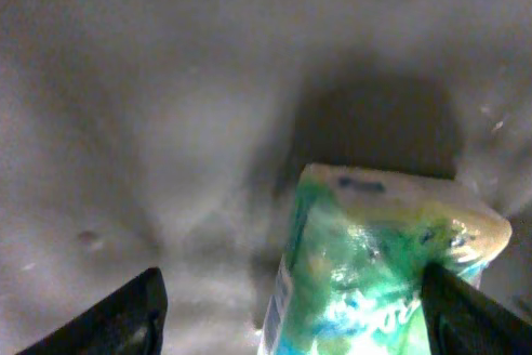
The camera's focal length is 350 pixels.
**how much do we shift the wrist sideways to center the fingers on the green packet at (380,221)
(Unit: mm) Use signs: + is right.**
+20

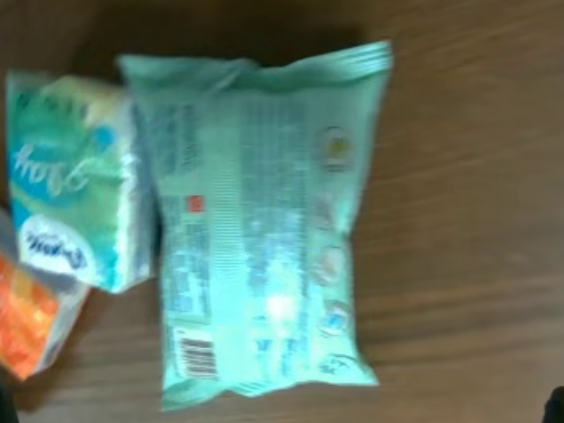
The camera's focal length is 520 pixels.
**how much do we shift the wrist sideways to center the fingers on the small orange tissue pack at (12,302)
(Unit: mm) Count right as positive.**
-108

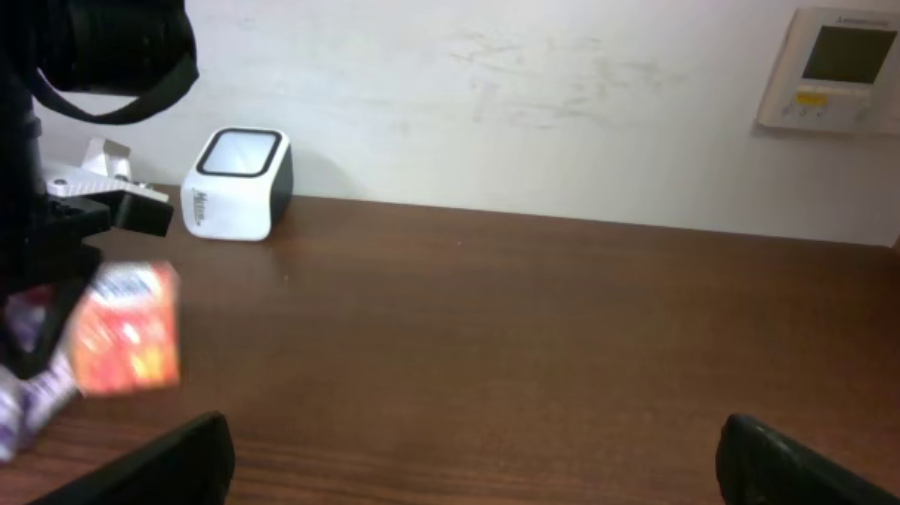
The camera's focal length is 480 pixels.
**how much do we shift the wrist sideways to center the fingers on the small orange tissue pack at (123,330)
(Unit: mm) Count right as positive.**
-217

